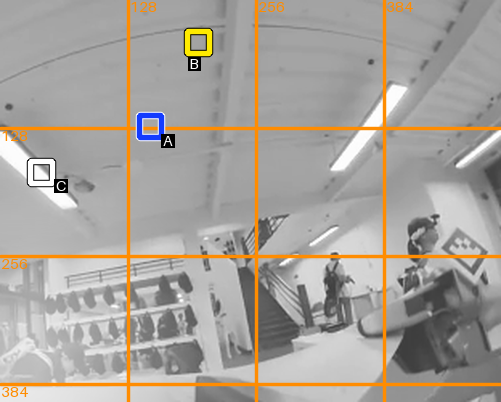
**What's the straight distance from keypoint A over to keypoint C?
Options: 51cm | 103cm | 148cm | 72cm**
103cm

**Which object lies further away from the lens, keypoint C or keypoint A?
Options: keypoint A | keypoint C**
keypoint A

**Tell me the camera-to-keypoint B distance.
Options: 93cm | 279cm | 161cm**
161cm

